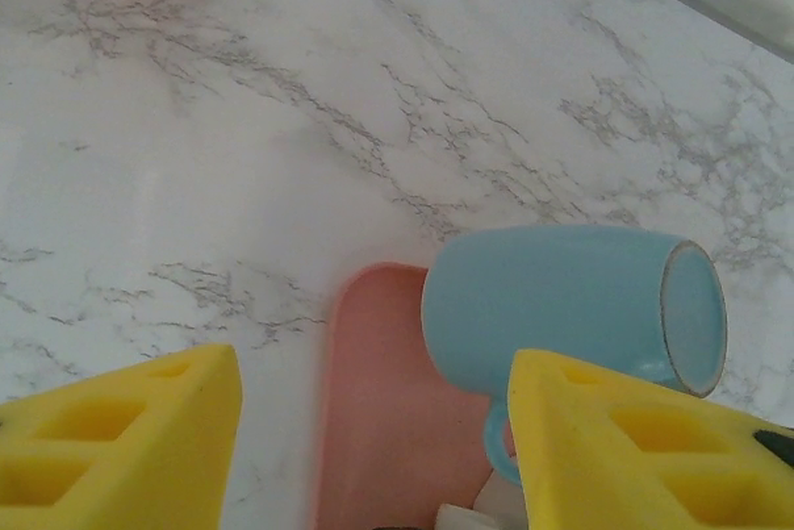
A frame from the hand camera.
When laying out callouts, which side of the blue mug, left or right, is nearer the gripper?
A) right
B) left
B
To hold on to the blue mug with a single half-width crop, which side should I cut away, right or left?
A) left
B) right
A
